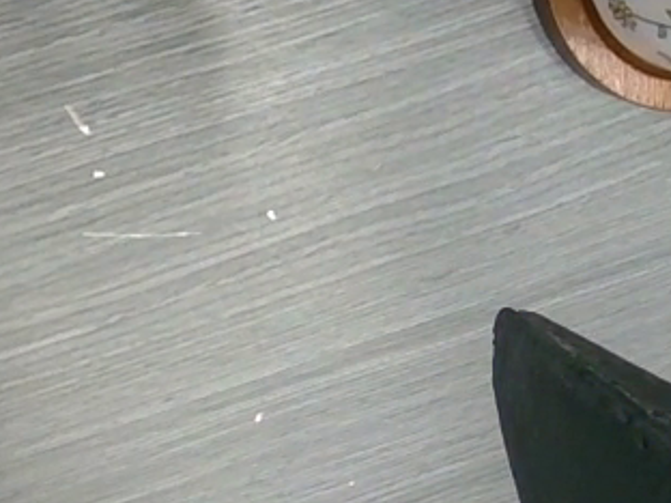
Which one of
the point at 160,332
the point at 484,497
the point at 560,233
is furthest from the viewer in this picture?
the point at 484,497

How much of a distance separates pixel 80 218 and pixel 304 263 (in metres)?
0.074

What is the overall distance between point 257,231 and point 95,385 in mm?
74

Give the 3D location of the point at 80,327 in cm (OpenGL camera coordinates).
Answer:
(-8.2, -2.5, -29.3)

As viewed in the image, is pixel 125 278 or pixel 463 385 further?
pixel 463 385

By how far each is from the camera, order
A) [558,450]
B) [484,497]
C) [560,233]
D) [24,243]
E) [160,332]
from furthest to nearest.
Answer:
[484,497] > [560,233] > [160,332] > [24,243] > [558,450]

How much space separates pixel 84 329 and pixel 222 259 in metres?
0.050

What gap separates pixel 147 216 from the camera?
285 mm

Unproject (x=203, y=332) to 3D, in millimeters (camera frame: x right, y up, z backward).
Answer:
(-44, -26, -304)

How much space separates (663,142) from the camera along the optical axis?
32.4 centimetres

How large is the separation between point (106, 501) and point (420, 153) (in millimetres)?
160

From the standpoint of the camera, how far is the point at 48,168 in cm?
27.2

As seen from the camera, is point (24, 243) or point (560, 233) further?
point (560, 233)

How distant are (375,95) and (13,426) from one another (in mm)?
159

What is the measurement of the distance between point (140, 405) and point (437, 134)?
132mm

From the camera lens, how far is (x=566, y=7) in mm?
285

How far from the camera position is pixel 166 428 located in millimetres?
314

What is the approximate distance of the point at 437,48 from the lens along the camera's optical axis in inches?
11.43

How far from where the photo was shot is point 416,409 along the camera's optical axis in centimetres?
33.7

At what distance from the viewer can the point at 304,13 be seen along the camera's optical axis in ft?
0.904

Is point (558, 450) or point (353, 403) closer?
point (558, 450)

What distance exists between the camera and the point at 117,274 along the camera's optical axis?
0.950 ft

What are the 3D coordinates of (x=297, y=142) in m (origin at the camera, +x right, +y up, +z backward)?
(-0.013, 0.034, -0.290)
